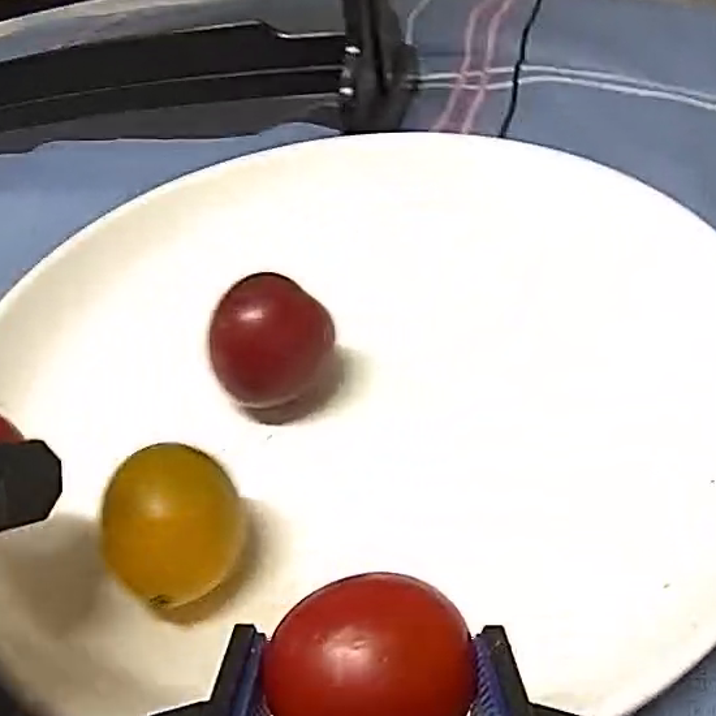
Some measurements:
Operator: Would the red tomato at (369, 667) have to shift right in the image to move horizontally toward the yellow tomato at (173, 526)?
Robot: no
Operator: If only the right half of the picture were kept, would the yellow tomato at (173, 526) be cropped out?
Robot: yes
Operator: A helper must lay a rope straight from the camera to one object. Which requires the longest rope, the red tomato at (369, 667) or the yellow tomato at (173, 526)?
Robot: the yellow tomato
